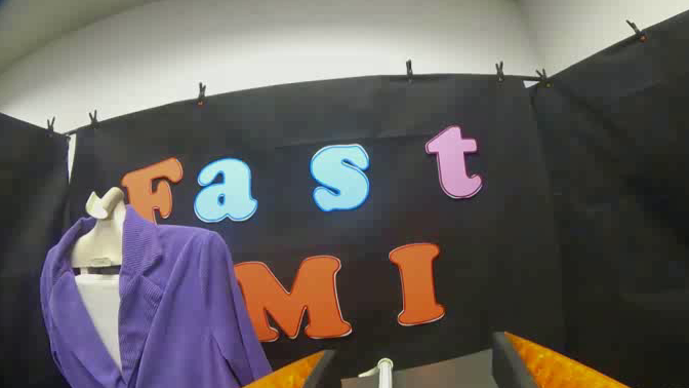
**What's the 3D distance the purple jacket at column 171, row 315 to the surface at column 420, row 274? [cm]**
83.2 centimetres

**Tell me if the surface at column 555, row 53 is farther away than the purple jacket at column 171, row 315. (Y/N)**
Y

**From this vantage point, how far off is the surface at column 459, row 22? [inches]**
68.6 inches

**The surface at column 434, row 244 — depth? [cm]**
107.7 centimetres

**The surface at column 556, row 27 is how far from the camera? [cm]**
152.7 centimetres

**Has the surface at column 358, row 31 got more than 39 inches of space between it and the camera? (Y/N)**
Y

